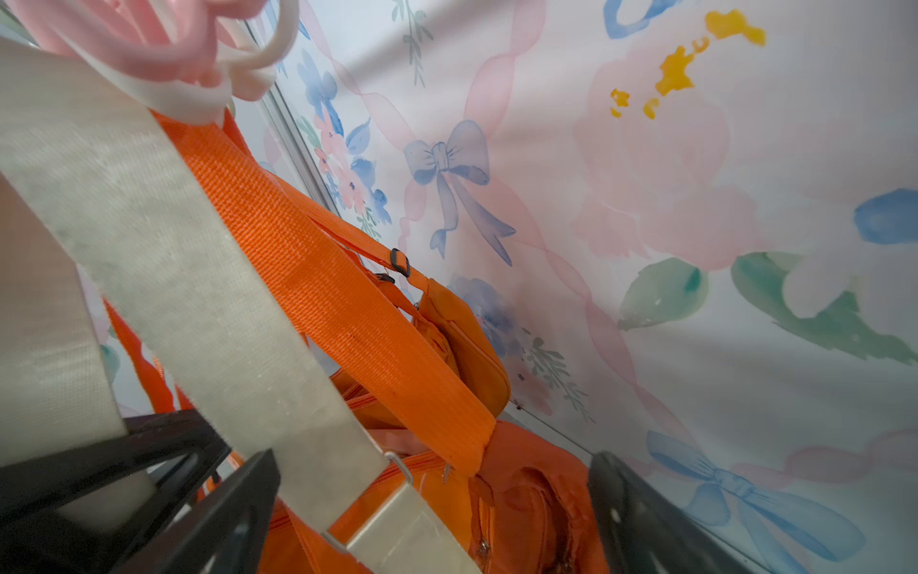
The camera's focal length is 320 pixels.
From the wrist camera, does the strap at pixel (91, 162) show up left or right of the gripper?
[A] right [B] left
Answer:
B
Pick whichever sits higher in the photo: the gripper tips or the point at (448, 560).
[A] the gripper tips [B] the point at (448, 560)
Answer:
A
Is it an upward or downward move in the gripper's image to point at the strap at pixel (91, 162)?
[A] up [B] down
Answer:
A
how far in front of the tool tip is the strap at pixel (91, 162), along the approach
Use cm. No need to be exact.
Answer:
2cm
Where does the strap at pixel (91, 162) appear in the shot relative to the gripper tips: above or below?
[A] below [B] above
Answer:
B
